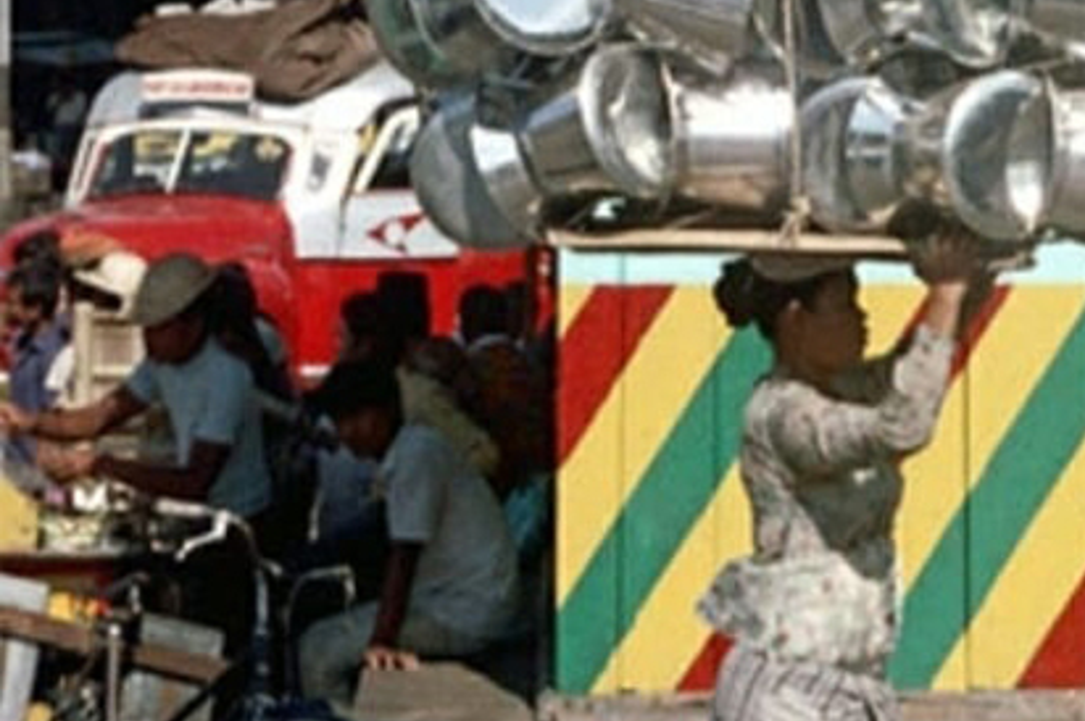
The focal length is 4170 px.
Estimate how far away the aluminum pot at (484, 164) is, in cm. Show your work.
Endpoints: (476, 98), (476, 251)
Real size ≈ 25.4 cm
Size in the image = 251 − 98 = 153 px
Distance from the camera = focal length × real size ÷ size in the image = 4170 × 25.4 ÷ 153 = 692.3 cm
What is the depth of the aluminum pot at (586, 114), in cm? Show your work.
Endpoints: (617, 43), (618, 196)
Real size ≈ 24.1 cm
Size in the image = √((618 − 617)² + (196 − 43)²) = 153 px
Distance from the camera = focal length × real size ÷ size in the image = 4170 × 24.1 ÷ 153 = 656.8 cm
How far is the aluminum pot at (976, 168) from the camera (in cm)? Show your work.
Endpoints: (995, 71), (994, 246)
Real size ≈ 27.6 cm
Size in the image = √((995 − 994)² + (246 − 71)²) = 175 px
Distance from the camera = focal length × real size ÷ size in the image = 4170 × 27.6 ÷ 175 = 657.7 cm
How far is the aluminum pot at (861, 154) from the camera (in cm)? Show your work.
Endpoints: (855, 77), (855, 231)
Real size ≈ 24.6 cm
Size in the image = 231 − 77 = 154 px
Distance from the camera = focal length × real size ÷ size in the image = 4170 × 24.6 ÷ 154 = 666.1 cm
